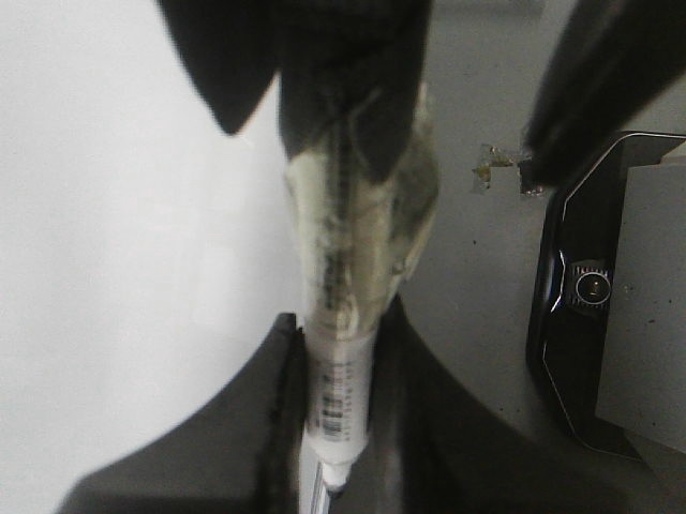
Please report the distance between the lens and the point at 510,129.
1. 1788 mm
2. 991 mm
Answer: 2
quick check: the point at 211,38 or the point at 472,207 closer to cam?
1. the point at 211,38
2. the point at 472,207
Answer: 1
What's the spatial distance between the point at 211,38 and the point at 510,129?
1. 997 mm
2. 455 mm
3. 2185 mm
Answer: 1
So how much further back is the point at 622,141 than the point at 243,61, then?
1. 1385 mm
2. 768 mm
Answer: 2
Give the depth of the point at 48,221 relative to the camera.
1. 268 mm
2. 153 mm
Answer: 1
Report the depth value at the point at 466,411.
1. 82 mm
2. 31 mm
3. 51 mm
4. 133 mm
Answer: 1
